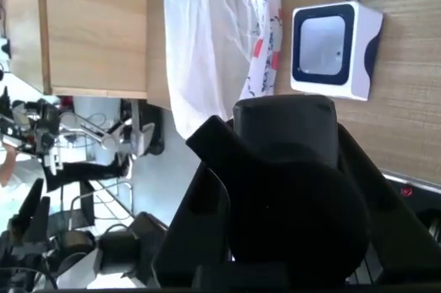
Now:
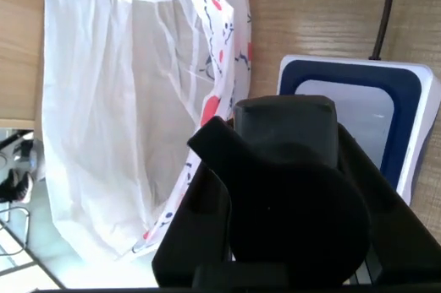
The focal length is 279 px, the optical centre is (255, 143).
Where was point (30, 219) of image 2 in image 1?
[132, 192]
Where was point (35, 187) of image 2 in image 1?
[135, 164]
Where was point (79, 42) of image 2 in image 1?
[182, 25]
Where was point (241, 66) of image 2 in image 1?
[275, 23]
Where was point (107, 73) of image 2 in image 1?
[198, 43]
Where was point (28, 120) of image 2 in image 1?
[142, 91]
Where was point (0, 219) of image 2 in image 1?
[111, 192]
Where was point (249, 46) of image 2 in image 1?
[279, 10]
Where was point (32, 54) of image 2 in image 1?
[143, 45]
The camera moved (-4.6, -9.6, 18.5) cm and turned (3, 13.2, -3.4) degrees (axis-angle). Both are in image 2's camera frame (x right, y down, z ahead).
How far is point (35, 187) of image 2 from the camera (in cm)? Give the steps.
Match in image 1: (135, 164)
Lens distortion: small
Without the rotation = (135, 164) rotated by (-3, -13.2, 3.4) degrees = (46, 173)
Disparity in y = 173 - 187 = -14 px
Pixels from centre = 173 - 143 = 30 px
Depth = (focal length · move down - pixels from centre · move ahead) / disparity = (279 · (-9.6) - 30 · 18.5) / (-14) = (-2678.4 - 555) / (-14) = -3233.4 / (-14) = 231.0 cm
